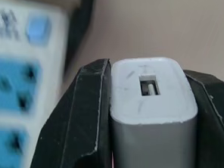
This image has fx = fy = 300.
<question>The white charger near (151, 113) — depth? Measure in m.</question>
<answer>0.074 meters.</answer>
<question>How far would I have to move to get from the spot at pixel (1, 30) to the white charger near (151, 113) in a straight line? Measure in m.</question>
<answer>0.140 meters.</answer>
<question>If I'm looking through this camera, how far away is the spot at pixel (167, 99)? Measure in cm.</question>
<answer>7.8 centimeters.</answer>
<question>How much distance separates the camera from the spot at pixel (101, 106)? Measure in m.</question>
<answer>0.070 meters.</answer>
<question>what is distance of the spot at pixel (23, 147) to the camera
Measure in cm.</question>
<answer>15.9 centimeters.</answer>
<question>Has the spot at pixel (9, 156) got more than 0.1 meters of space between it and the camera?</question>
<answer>Yes.</answer>
